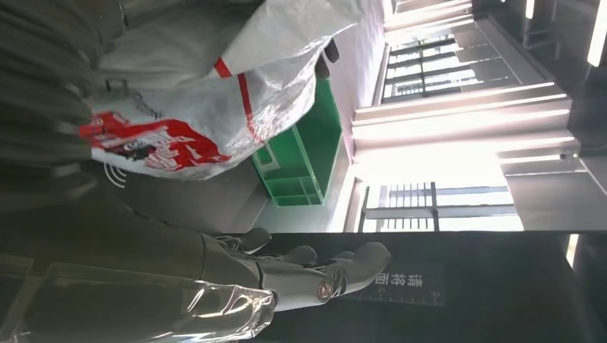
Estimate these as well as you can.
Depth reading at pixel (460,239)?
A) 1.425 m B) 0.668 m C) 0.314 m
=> C) 0.314 m
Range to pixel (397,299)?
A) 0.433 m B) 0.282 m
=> B) 0.282 m
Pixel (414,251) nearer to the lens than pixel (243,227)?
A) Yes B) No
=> A) Yes
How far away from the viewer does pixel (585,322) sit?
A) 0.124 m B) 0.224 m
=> B) 0.224 m
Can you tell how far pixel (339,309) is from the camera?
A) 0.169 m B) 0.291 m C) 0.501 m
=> B) 0.291 m
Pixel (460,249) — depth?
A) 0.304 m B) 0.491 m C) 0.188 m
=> A) 0.304 m
